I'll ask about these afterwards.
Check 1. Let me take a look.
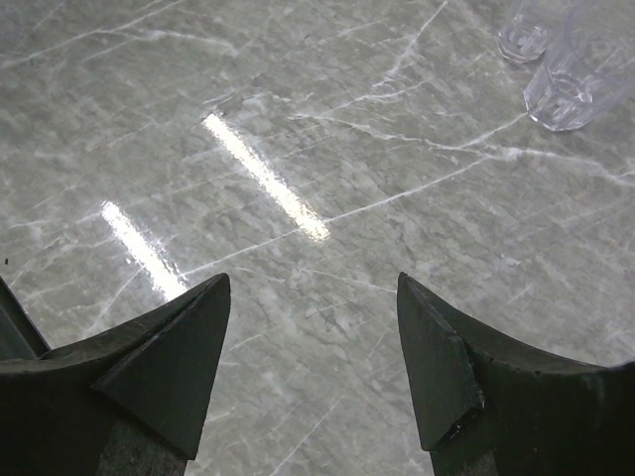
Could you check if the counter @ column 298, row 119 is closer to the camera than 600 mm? yes
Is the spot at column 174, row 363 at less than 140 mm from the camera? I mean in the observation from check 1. yes
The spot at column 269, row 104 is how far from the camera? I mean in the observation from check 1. 386 mm
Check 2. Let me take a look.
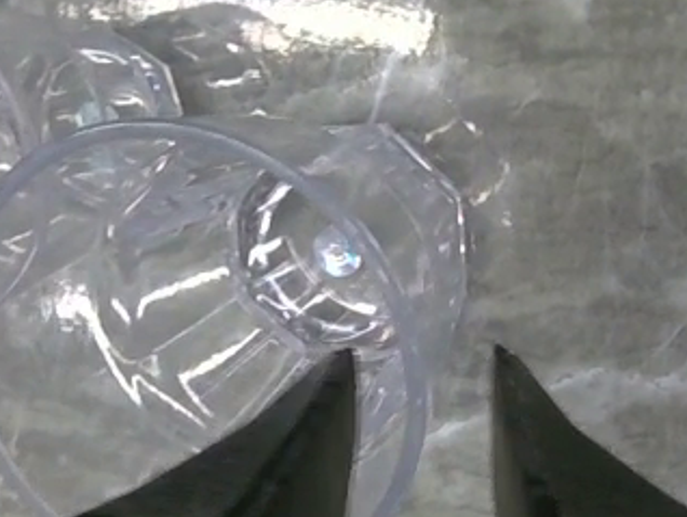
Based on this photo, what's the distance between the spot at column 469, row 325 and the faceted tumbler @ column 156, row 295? 88 mm
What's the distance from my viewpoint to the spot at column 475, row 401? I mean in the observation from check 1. 70 mm
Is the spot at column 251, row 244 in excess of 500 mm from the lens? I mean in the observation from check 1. no
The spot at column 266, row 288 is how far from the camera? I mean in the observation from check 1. 347 mm
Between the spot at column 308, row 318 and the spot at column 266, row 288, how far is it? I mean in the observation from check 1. 46 mm
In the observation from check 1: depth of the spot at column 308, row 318 340 mm
